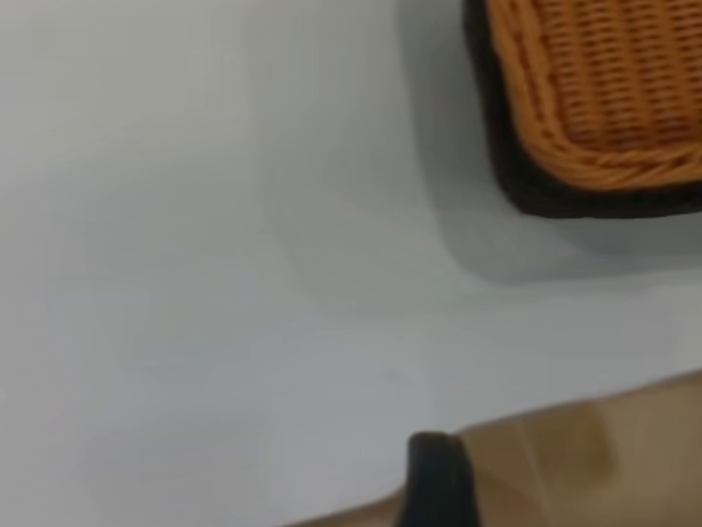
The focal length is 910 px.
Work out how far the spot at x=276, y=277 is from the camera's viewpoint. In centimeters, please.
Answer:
49.9cm
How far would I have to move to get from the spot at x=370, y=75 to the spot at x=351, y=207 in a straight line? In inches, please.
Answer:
3.3in
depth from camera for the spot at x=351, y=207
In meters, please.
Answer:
0.515m
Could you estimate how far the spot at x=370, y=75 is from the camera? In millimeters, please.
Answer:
541mm
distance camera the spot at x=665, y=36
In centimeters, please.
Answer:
49.4cm
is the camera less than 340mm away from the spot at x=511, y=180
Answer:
no
